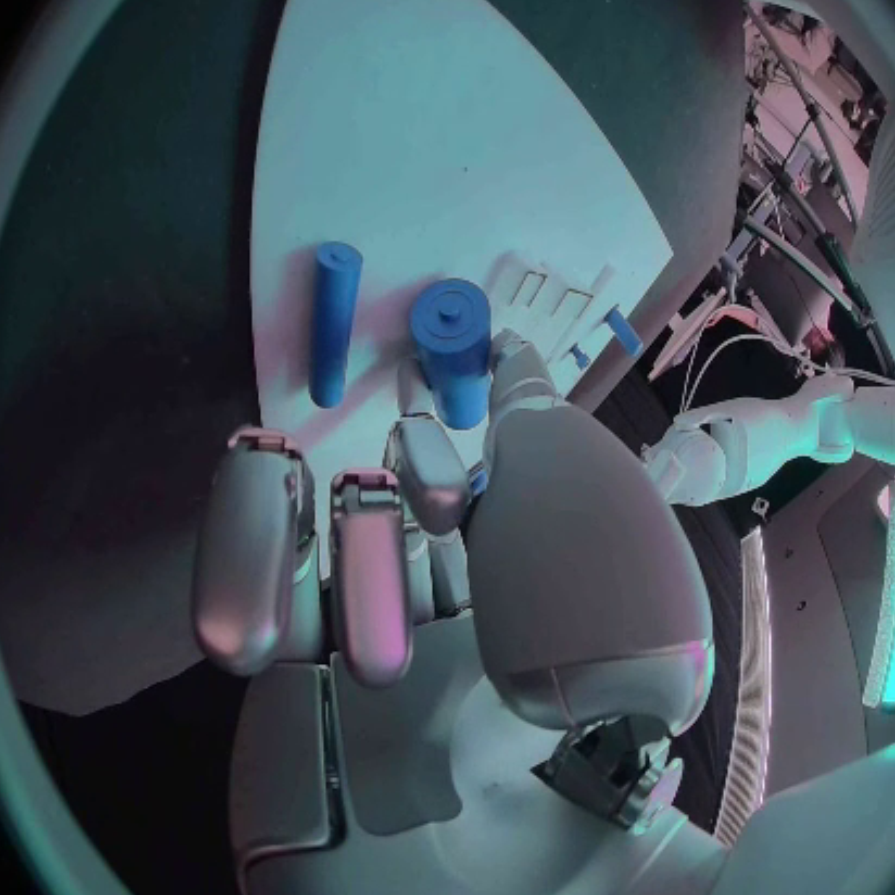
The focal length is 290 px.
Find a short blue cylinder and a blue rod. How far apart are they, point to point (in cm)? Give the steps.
Short blue cylinder: pixel (455, 339), depth ≈ 11.0 cm
Blue rod: pixel (333, 322), depth ≈ 8.0 cm
Difference across the image ≈ 3.5 cm
Depth difference = 11.0 − 8.0 = 3.0 cm
Distance = √(difference across the image² + depth difference²) = √(3.5² + 3.0²) = 4.6 cm
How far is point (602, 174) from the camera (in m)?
0.123
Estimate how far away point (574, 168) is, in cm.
10.9
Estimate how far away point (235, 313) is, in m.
0.070
